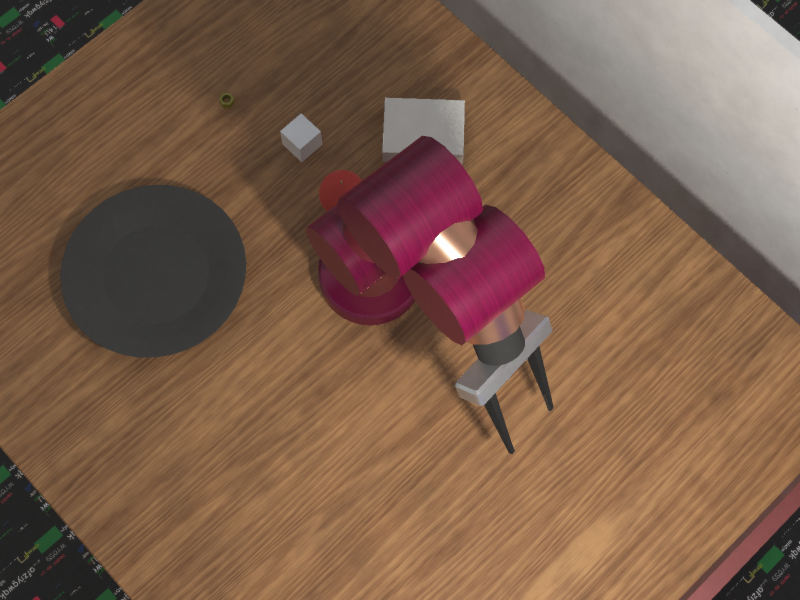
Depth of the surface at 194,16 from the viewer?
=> 6 feet
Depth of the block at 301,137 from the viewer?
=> 6 feet
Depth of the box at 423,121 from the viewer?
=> 6 feet
